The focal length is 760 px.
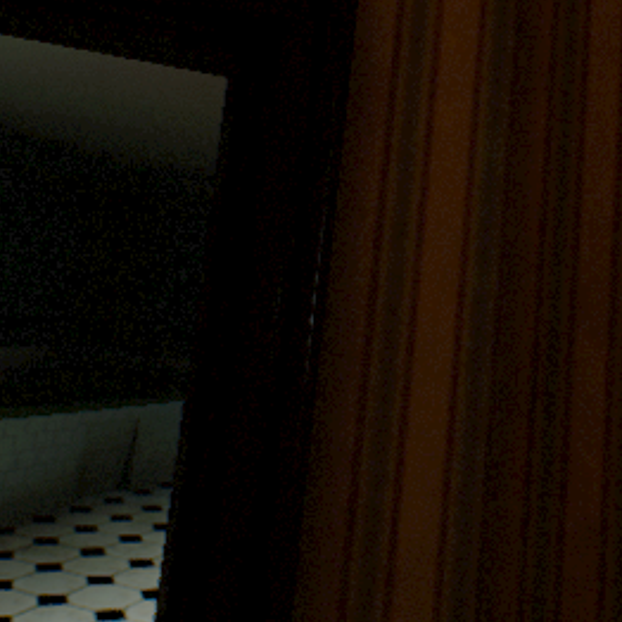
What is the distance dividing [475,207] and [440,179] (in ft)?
0.35

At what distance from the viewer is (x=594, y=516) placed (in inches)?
63.0

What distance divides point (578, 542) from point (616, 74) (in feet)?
3.32

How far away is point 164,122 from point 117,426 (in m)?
2.88

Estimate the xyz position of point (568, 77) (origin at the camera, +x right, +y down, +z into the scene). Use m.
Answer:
(0.60, -0.55, 1.65)

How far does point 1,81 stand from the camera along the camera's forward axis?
555cm

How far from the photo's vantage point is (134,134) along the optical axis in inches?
268

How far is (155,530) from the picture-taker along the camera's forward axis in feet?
21.2

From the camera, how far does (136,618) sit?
471 centimetres

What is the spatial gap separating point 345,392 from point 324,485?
184 mm

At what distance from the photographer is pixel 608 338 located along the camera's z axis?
1596 mm

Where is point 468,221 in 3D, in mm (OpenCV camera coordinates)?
(361, -209, 1669)

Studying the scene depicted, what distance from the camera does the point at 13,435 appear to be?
6.31m

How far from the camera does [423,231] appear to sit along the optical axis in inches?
64.8

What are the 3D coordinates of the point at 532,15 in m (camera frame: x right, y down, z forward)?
(0.53, -0.71, 1.69)

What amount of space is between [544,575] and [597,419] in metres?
0.34

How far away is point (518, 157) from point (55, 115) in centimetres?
554

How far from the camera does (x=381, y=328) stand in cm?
163
